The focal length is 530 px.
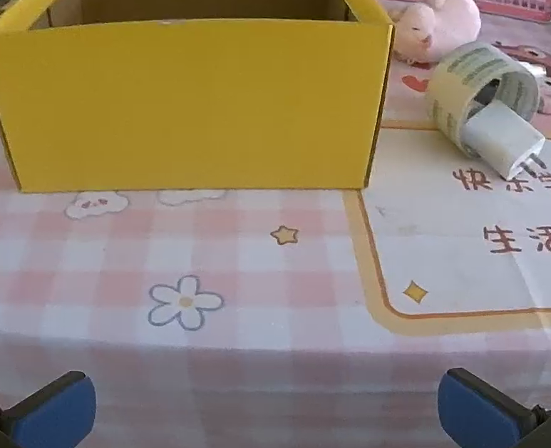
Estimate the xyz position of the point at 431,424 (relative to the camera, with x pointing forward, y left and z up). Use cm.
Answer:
(28.9, -9.3, -11.7)

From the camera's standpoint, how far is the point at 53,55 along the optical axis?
0.276m

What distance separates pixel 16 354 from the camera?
26.2 centimetres

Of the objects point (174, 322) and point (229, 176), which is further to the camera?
point (229, 176)

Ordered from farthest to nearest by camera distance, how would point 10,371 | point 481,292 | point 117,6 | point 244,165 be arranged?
point 117,6 > point 244,165 > point 481,292 > point 10,371

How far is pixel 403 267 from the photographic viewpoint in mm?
309

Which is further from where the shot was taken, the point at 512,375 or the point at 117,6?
the point at 117,6

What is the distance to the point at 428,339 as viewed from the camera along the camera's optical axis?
0.270 meters

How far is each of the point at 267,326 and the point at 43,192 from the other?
0.186 metres

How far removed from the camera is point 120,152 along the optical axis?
326 millimetres

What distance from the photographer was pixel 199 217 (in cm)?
33.1

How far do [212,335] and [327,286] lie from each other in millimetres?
72

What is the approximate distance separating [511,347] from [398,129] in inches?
8.47

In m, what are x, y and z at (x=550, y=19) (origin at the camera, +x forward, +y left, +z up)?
(0.699, -0.423, 0.318)

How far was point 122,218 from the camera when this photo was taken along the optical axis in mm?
328

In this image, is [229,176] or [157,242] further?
[229,176]

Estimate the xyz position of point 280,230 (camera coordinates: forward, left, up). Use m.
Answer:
(0.327, -0.003, -0.004)

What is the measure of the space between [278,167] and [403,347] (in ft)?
0.466

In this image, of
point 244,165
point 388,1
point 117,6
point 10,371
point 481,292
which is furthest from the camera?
point 388,1

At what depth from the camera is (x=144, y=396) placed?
27.4 centimetres

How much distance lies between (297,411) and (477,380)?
172mm

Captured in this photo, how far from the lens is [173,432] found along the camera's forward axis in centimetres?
28.8

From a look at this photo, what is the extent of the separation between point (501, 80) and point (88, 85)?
12.81 inches
